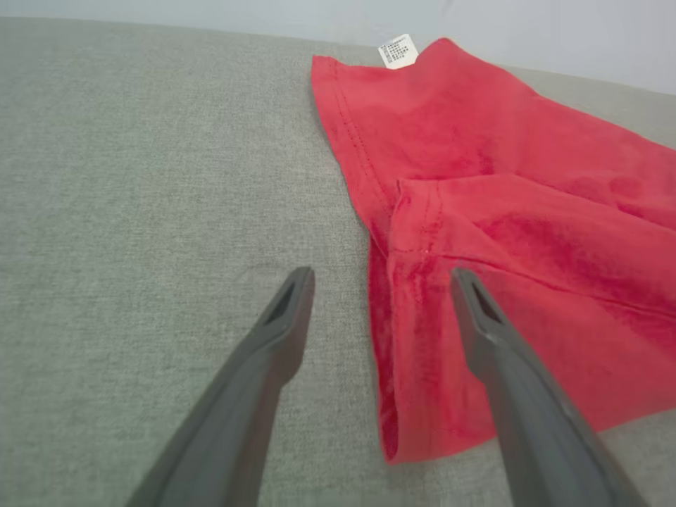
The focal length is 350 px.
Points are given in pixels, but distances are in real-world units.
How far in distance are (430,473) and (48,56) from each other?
331mm

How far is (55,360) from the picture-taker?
124 mm

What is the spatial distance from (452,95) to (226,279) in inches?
6.55

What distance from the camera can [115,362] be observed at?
0.125 metres

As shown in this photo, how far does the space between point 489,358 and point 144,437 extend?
0.368 ft

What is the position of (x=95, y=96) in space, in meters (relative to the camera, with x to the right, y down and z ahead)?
(-0.141, -0.092, 0.211)

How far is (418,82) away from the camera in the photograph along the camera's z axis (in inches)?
8.37

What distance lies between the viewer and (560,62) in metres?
0.511

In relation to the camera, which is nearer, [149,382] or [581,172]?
[149,382]

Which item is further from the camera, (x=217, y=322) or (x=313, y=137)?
(x=313, y=137)

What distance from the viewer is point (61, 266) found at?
144 millimetres

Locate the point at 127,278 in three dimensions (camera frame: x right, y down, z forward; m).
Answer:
(-0.084, 0.010, 0.143)

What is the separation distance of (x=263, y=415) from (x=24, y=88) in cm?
25.7

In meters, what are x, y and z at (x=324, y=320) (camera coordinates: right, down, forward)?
(-0.005, 0.028, 0.140)

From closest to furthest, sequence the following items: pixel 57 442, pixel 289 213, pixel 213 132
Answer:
1. pixel 57 442
2. pixel 289 213
3. pixel 213 132

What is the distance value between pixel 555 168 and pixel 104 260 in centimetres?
22.8

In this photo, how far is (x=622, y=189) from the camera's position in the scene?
16.9cm

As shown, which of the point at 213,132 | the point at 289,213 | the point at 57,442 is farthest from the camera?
the point at 213,132

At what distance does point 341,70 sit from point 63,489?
250mm

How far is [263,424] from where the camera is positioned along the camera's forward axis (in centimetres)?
7.1

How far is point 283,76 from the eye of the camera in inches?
9.75

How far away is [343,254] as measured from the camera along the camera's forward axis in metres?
0.158
